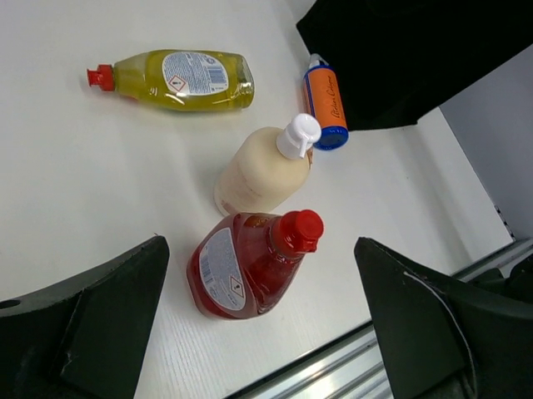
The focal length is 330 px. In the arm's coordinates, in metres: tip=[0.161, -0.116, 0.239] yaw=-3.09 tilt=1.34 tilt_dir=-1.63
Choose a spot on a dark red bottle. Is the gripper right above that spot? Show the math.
Dark red bottle: at (241, 269)
Spot straight below the gripper: (168, 307)
Offset right in the image ≈ 0.030 m
Offset up in the image ≈ 0.015 m
Image right, in the arm's axes = (cos(yaw), sin(yaw)) = (cos(-3.09), sin(-3.09)) = (-0.999, -0.052)
Image up, in the arm's axes = (-sin(yaw), cos(yaw)) = (0.052, -0.999)
Move = offset right × image right + offset up × image up = 0.030 × (-0.999, -0.052) + 0.015 × (0.052, -0.999) = (-0.029, -0.017) m
Target = tip + move = (0.161, -0.116) + (-0.029, -0.017) = (0.132, -0.133) m
Distance to move = √((-0.029)² + (-0.017)²) = 0.034 m
Lined up (within 0.02 m)? 0.034 ≥ 0.02, so no
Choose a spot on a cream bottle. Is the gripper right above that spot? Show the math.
Cream bottle: at (269, 168)
Spot straight below the gripper: (168, 307)
Offset right in the image ≈ 0.058 m
Offset up in the image ≈ 0.121 m
Image right, in the arm's axes = (cos(yaw), sin(yaw)) = (cos(-3.09), sin(-3.09)) = (-0.999, -0.052)
Image up, in the arm's axes = (-sin(yaw), cos(yaw)) = (0.052, -0.999)
Move = offset right × image right + offset up × image up = 0.058 × (-0.999, -0.052) + 0.121 × (0.052, -0.999) = (-0.052, -0.124) m
Target = tip + move = (0.161, -0.116) + (-0.052, -0.124) = (0.109, -0.240) m
Distance to move = √((-0.052)² + (-0.124)²) = 0.134 m
Lined up (within 0.02 m)? 0.134 ≥ 0.02, so no
